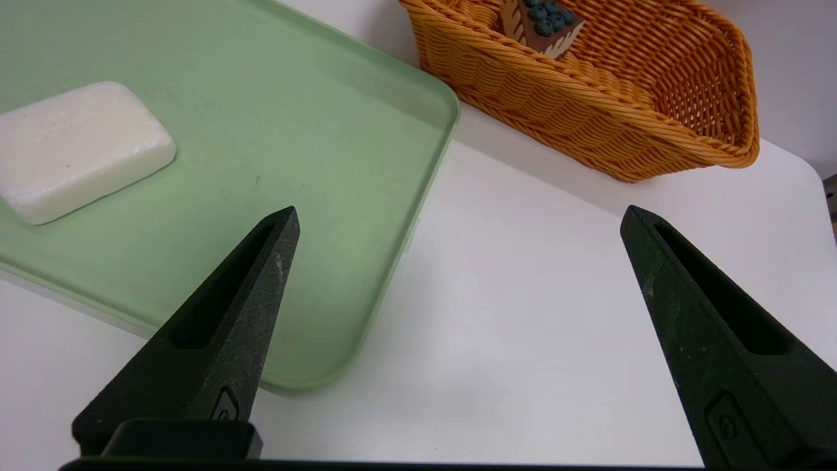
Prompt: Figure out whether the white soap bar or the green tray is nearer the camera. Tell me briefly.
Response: The white soap bar is nearer the lens.

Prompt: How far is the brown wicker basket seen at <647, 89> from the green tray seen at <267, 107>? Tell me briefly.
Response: About 36.7 cm apart.

